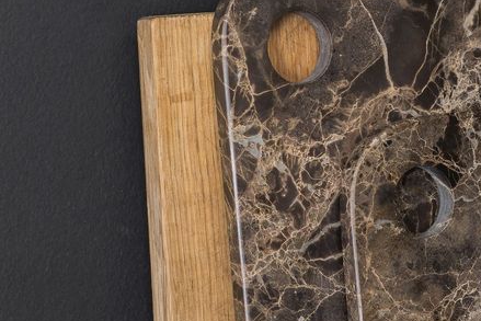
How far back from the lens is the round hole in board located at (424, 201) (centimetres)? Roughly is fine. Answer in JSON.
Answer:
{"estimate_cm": 91}
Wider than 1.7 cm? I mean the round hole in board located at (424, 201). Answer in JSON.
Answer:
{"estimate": true}
